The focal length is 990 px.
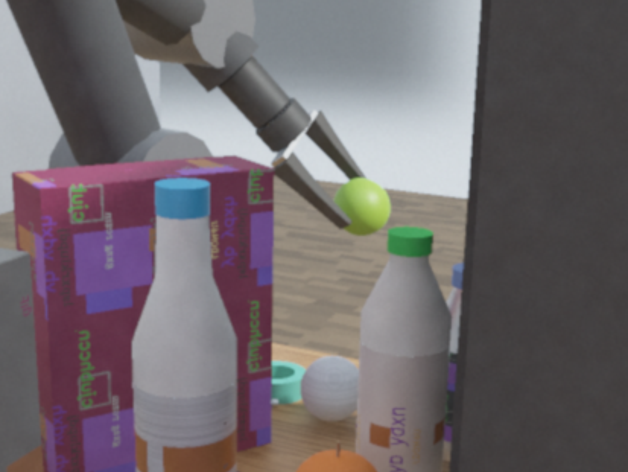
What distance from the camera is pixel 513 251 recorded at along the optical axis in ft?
0.943

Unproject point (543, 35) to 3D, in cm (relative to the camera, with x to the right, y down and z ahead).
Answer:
(6.3, -5.5, 27.1)

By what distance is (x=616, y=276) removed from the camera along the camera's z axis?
28.1cm

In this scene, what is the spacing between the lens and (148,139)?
783 mm

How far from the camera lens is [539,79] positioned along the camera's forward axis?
10.80 inches

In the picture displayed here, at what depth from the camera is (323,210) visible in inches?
41.87

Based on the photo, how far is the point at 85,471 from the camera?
674 millimetres

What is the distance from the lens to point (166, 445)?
22.19 inches

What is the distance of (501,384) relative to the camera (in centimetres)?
29.8

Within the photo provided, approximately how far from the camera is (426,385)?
0.641m
